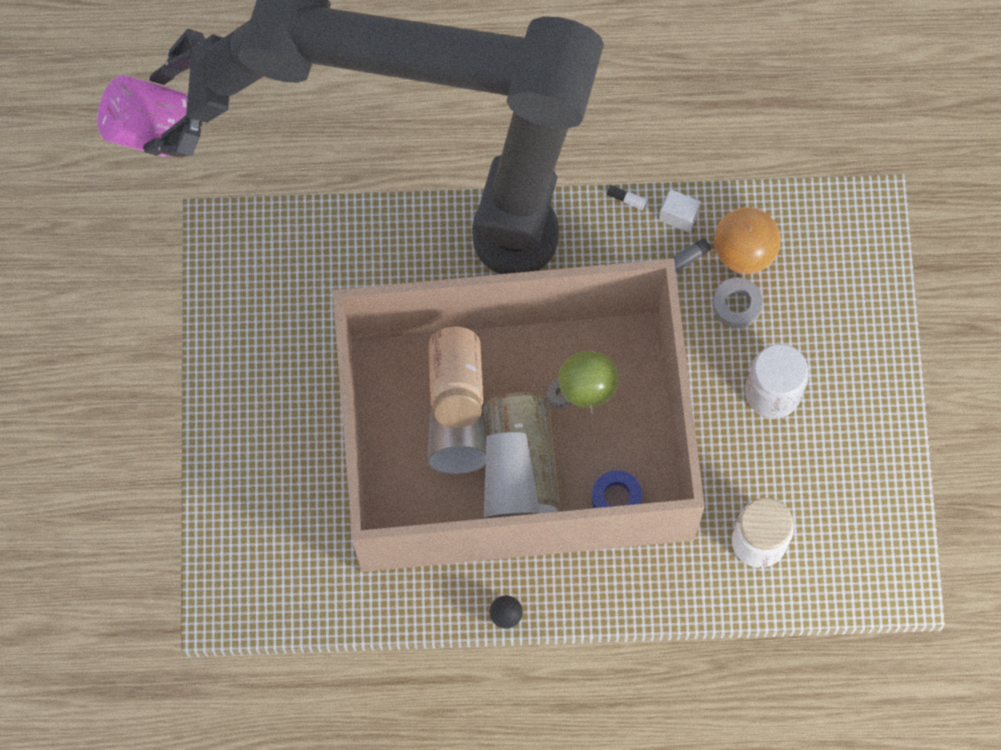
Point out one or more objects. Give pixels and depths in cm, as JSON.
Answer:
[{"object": "ball", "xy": [505, 612], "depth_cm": 286.8}]

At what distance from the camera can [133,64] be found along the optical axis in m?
4.068

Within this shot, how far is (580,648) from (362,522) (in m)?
1.023

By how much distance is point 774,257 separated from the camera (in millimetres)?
2991

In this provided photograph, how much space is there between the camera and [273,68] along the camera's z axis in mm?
2714

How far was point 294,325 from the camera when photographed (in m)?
3.014

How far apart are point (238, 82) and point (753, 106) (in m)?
1.448

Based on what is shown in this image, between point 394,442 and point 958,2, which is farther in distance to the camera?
point 958,2

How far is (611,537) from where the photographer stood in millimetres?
2872

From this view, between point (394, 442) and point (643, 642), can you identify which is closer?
point (394, 442)

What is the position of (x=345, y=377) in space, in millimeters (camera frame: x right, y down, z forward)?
(-178, 3, 2816)

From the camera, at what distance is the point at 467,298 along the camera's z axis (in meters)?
2.892

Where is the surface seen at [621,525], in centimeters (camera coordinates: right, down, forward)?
(14.0, 17.4, 281.9)

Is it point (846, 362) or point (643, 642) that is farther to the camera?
point (643, 642)

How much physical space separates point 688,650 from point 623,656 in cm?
10.1

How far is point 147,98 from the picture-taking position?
2938mm

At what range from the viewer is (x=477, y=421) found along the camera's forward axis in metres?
2.903

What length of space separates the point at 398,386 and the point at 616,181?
111.3 cm
